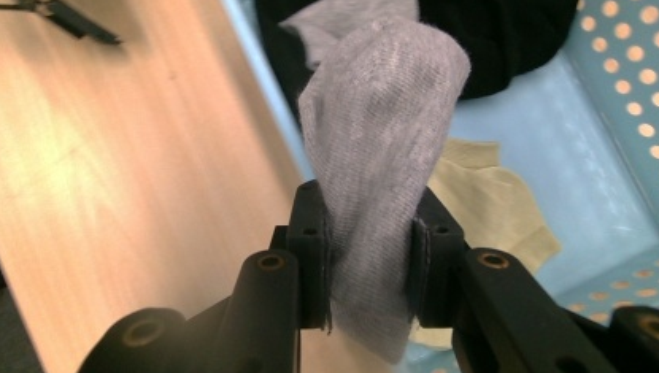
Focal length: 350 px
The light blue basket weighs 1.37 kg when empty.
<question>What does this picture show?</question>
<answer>A black gripper is holding a grey, sock-like piece of fabric at the edge of a light blue basket with round holes, which has black and pale yellow fabric in it and sits by a light wood surface.</answer>
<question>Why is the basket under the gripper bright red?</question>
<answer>It isn't red; it's light blue.</answer>
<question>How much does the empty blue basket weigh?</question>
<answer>1.37 kg</answer>
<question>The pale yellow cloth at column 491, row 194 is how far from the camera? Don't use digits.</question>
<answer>Twenty centimetres.</answer>
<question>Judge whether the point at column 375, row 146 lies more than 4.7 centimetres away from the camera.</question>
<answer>Yes.</answer>
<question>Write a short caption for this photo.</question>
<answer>A black gripper holds a piece of grey knit fabric over a blue basket.</answer>
